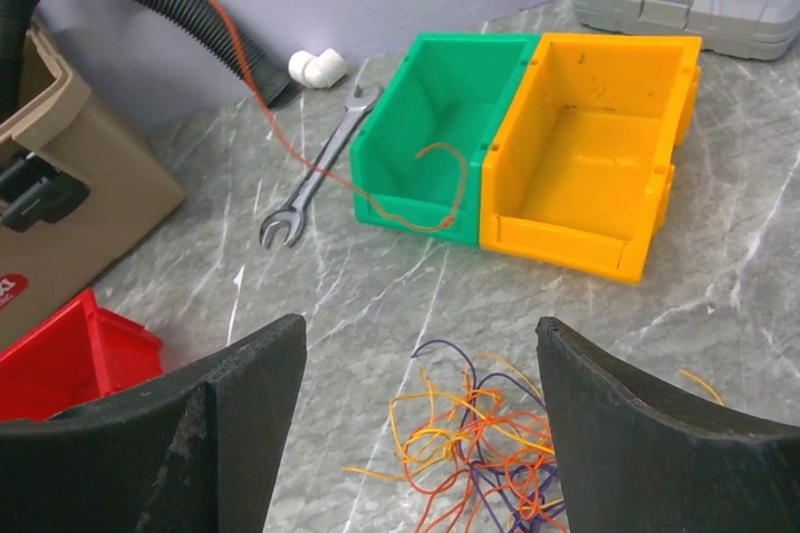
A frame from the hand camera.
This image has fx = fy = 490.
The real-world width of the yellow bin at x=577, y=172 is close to 5 inches.
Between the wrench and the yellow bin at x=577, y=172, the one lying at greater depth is the wrench.
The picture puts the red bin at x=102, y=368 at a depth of 15 inches.
